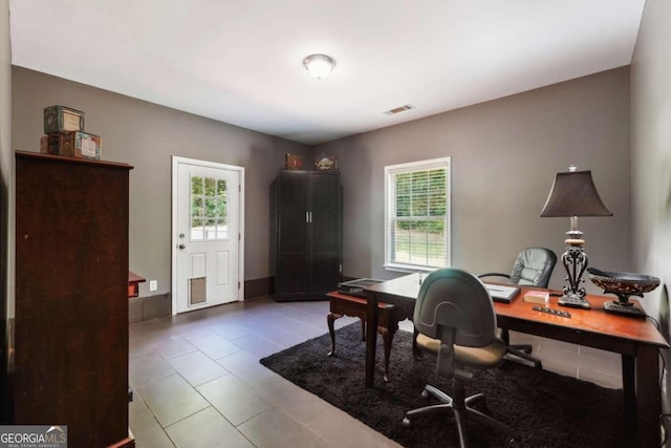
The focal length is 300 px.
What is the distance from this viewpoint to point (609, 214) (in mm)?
1612

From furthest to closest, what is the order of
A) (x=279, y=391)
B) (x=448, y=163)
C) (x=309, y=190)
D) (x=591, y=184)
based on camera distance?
(x=309, y=190), (x=448, y=163), (x=279, y=391), (x=591, y=184)

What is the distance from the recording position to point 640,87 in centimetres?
237

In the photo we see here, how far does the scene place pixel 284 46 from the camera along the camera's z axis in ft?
8.28

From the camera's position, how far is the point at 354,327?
3.43 m

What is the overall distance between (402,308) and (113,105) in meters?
3.84

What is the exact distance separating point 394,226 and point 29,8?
423cm

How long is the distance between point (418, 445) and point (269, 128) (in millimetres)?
4361

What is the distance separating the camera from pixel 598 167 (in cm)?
296

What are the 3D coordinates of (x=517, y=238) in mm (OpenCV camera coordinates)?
(2102, 170, 3424)

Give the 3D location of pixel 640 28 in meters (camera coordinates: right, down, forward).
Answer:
(2.31, -1.48, 2.25)

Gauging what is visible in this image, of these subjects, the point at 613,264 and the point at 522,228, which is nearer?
the point at 613,264

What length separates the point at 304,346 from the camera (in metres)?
2.87

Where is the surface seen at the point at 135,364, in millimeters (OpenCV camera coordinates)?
(-1693, 1191, 2512)

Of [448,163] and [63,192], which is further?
[448,163]

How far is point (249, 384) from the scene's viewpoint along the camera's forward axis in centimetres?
222

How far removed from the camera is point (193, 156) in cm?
407

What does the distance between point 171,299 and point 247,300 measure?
43.9 inches

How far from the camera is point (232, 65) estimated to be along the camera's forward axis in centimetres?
283

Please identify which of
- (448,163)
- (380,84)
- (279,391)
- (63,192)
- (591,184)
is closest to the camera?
(63,192)

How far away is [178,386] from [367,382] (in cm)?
139

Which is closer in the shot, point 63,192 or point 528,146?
point 63,192

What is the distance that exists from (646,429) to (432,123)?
368 centimetres
